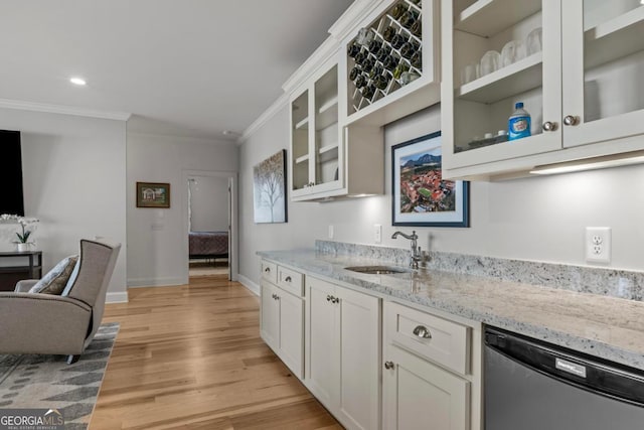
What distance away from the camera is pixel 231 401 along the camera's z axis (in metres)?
2.32

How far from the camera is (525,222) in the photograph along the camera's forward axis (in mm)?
1572

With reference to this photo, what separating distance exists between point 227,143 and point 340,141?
4.74m

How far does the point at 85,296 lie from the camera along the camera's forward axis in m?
2.85

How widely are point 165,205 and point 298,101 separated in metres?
4.06

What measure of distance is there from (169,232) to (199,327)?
9.43 feet

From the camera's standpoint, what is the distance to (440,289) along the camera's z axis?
143 cm

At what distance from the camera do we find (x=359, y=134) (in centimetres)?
244

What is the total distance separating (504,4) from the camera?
4.71 ft

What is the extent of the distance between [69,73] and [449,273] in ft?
13.0

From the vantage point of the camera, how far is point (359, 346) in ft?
5.77

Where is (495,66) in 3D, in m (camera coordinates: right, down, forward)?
(0.68, -0.58, 1.45)

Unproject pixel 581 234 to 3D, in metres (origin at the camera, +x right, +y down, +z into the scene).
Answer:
(0.97, 0.07, 1.38)

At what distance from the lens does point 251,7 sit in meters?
2.47

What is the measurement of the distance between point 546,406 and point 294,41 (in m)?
2.88

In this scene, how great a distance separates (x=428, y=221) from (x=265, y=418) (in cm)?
148

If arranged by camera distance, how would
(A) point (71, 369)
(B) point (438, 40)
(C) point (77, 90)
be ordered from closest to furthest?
(B) point (438, 40)
(A) point (71, 369)
(C) point (77, 90)

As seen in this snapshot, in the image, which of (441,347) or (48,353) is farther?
(48,353)

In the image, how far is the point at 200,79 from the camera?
3.74 metres

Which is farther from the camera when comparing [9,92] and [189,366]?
[9,92]

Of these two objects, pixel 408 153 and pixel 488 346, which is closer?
pixel 488 346

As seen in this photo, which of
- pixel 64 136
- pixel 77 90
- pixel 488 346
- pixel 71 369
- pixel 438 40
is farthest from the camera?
pixel 64 136

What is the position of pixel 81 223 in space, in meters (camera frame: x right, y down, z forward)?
(-3.22, 0.11, 4.91)
